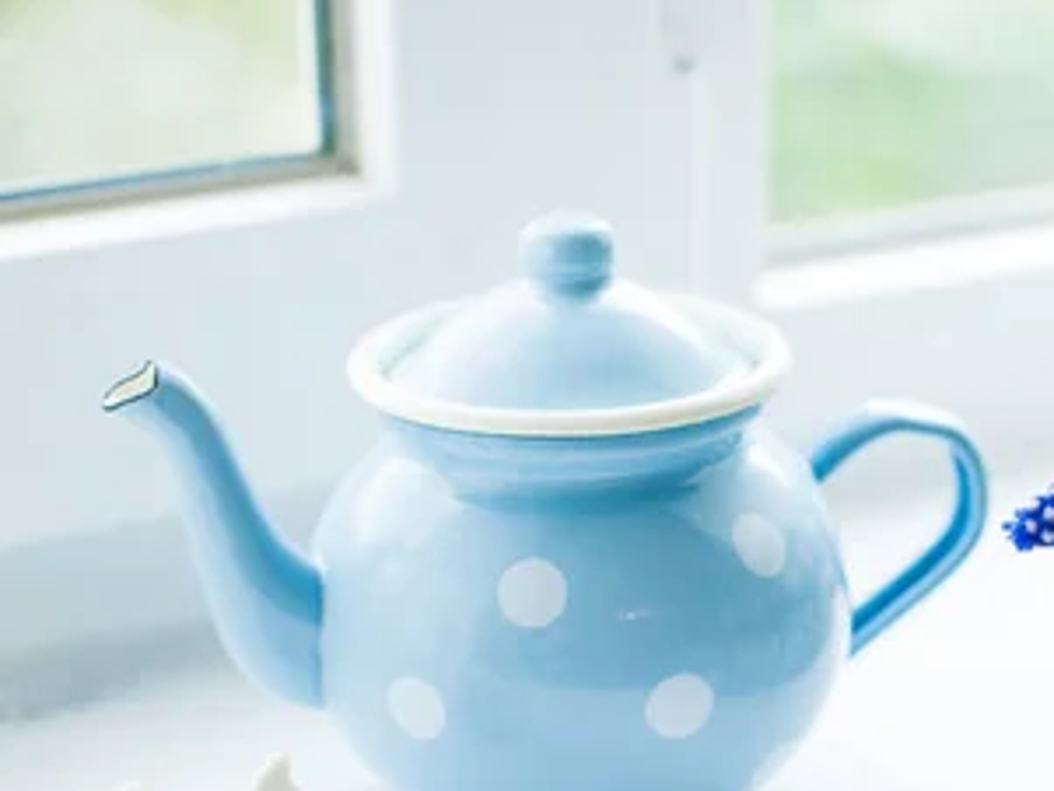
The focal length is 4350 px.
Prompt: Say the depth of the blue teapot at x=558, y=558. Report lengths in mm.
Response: Roughly 1119 millimetres.

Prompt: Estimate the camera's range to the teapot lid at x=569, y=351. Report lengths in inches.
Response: Roughly 44.3 inches.

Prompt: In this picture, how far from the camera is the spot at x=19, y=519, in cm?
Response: Roughly 127.7 centimetres.

